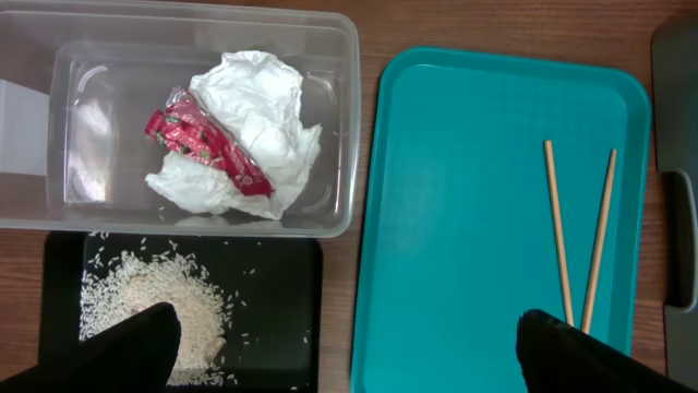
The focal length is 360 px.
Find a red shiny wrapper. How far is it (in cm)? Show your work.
Position in the image: (182, 129)
Edge pixels: (165, 110), (257, 193)
Span in pixels = √((257 − 165)² + (193 − 110)²) = 124 px
Actual span ≈ 12.0 cm
Distance from the camera = focal length × actual span / span in pixels = 360 × 12.0 / 124 = 34.8 cm
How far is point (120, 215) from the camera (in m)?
0.370
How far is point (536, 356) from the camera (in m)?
0.087
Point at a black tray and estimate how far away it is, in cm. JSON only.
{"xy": [273, 366], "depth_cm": 38.2}
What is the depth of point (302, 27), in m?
0.299
